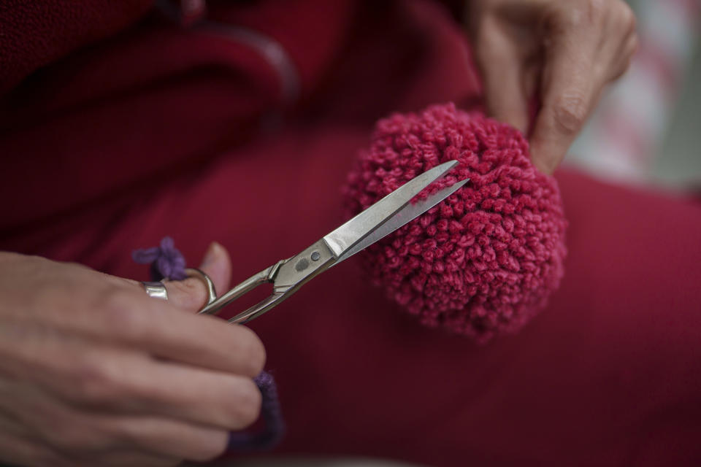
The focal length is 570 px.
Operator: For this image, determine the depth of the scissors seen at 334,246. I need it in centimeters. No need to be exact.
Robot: 22 cm.
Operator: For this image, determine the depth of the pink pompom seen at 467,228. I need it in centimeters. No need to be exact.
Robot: 22 cm.
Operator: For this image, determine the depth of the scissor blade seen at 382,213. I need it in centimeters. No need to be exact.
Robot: 22 cm.
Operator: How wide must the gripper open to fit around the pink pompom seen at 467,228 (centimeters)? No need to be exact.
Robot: 9 cm.
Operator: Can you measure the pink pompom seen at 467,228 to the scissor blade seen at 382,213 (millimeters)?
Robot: 33 mm.
